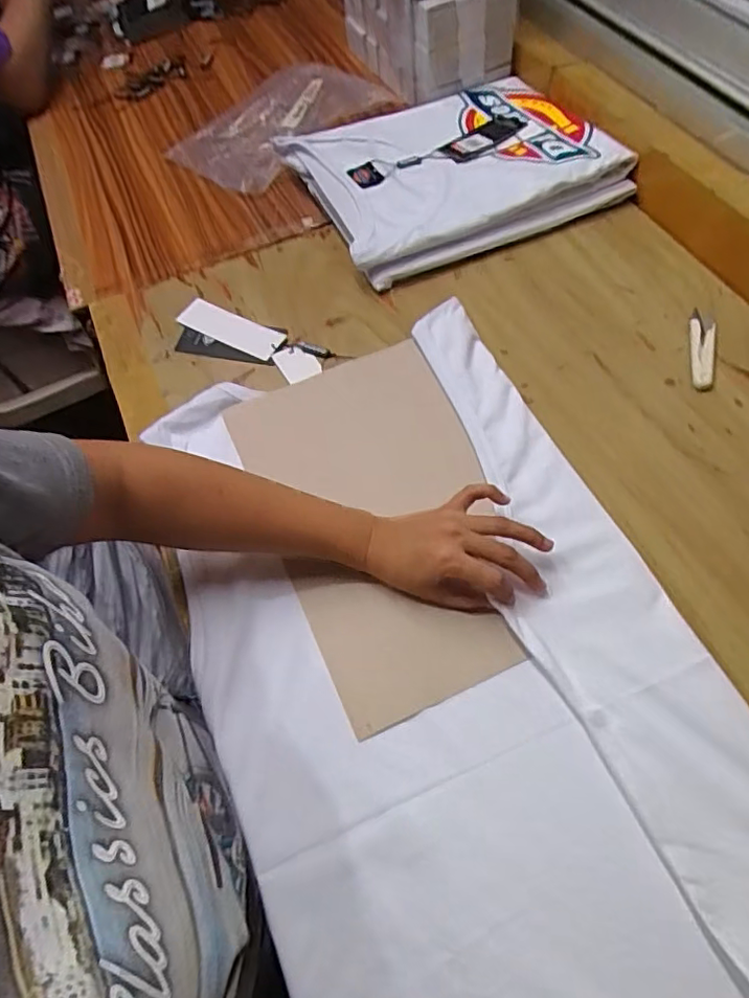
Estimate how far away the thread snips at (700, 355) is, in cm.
58.2
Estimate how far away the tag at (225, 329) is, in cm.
64.6
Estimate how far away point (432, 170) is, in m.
0.72
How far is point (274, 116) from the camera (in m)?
0.82
